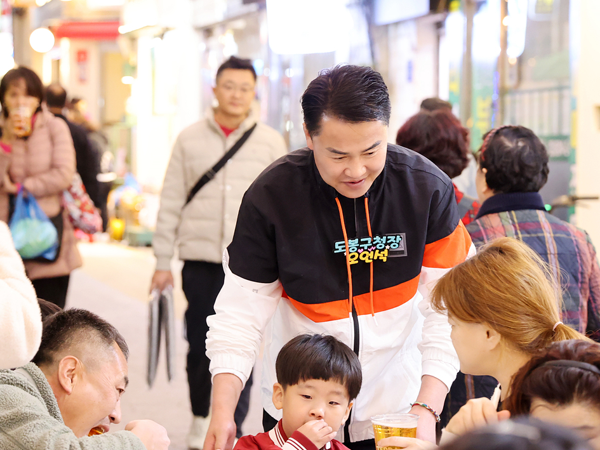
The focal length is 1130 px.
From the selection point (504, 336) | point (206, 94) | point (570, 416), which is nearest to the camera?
point (570, 416)

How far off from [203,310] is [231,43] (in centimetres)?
1245

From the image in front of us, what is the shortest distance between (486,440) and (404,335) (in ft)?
7.86

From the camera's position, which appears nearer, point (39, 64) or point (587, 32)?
point (587, 32)

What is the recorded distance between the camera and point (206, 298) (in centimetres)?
623

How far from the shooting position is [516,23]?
10.0 meters

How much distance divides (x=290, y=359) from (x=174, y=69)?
18196 mm

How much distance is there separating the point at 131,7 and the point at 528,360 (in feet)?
72.8

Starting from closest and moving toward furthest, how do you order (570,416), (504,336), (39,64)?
(570,416) < (504,336) < (39,64)

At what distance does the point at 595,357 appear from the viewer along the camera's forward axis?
238 cm

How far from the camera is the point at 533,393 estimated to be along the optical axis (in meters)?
2.35

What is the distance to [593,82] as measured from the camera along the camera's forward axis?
8.97 m

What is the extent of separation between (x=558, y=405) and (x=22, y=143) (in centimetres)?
473

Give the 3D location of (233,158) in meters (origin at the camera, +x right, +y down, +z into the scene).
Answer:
(-0.37, -0.37, 6.26)

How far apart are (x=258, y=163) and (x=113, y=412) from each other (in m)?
3.37

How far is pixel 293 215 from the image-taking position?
3.33 metres

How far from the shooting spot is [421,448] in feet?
8.66

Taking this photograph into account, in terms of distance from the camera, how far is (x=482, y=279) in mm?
2891

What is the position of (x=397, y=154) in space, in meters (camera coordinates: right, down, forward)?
(0.30, -0.21, 3.44)

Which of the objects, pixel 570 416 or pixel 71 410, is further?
pixel 71 410

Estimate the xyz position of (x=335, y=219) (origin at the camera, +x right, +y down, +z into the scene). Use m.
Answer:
(0.11, -0.01, 3.33)

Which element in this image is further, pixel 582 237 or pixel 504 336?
pixel 582 237

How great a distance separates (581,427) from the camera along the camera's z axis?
228 centimetres
